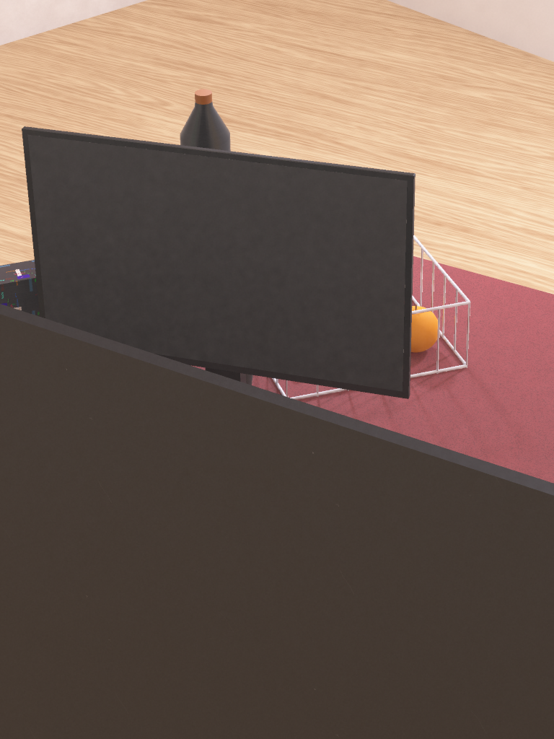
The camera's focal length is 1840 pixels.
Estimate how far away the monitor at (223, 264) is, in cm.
275.3
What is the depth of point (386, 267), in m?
2.53
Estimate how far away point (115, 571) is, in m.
2.37
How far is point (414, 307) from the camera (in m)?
3.01
